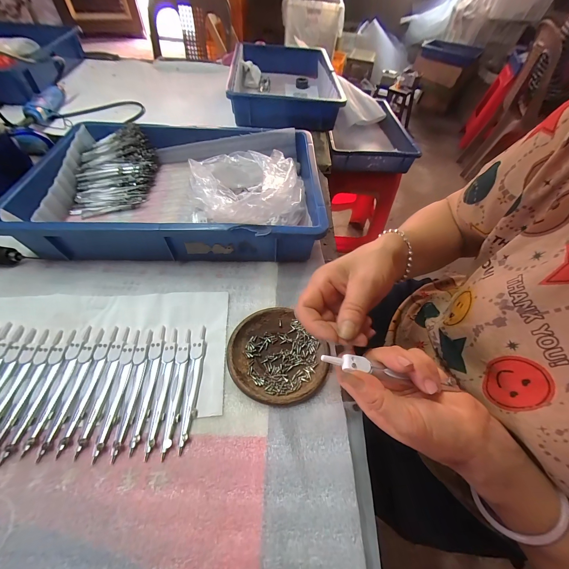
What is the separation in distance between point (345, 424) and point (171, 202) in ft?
1.43

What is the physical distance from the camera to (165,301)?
331 millimetres

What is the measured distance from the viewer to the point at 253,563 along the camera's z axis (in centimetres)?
20.0

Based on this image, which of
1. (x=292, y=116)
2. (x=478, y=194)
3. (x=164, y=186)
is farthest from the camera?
(x=292, y=116)

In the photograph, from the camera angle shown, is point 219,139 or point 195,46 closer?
point 219,139

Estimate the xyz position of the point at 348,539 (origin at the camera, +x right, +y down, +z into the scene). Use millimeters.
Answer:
(50, 199, 196)

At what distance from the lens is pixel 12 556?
0.20 m

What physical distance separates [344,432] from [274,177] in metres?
0.33

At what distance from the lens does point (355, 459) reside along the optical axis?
0.25m

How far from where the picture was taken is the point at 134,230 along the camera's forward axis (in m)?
0.31

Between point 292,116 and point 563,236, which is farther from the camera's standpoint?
point 292,116

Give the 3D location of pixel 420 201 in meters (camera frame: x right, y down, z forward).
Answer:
(0.985, -0.604, 1.825)

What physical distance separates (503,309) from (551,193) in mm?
104

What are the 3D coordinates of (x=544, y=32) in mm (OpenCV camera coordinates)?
(1243, -1202, 1202)

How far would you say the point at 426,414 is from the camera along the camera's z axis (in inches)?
7.64

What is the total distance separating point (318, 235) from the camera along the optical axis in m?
0.33

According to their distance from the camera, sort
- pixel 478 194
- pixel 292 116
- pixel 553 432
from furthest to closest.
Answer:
pixel 292 116
pixel 478 194
pixel 553 432

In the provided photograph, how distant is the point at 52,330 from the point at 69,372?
0.218ft

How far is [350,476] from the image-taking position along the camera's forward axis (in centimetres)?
22.4

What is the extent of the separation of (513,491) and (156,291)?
410 millimetres

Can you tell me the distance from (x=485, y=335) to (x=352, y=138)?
0.94 meters

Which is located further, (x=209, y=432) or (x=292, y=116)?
(x=292, y=116)

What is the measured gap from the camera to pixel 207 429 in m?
0.26
